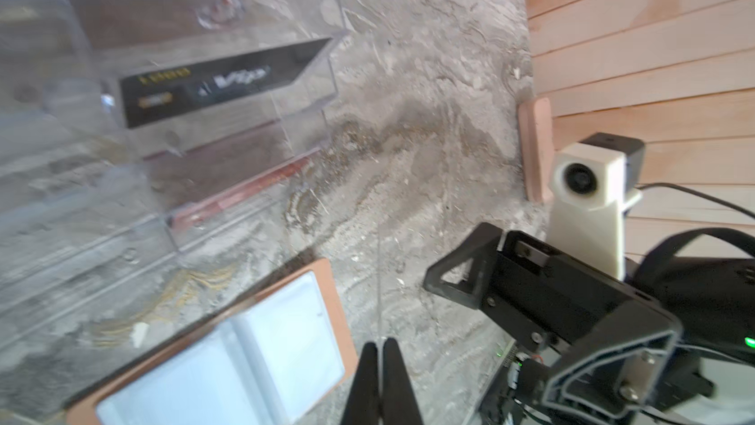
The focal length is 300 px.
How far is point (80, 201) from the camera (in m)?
0.158
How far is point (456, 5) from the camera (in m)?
0.380
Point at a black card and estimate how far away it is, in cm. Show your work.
Location: (168, 92)
Edges: (123, 104), (313, 59)
Apparent span = √((313 − 123)² + (104 − 59)²) = 195 px
Actual span ≈ 8.2 cm
Depth = focal length × actual span ÷ apparent span = 300 × 8.2 ÷ 195 = 12.6 cm
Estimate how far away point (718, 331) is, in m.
0.192
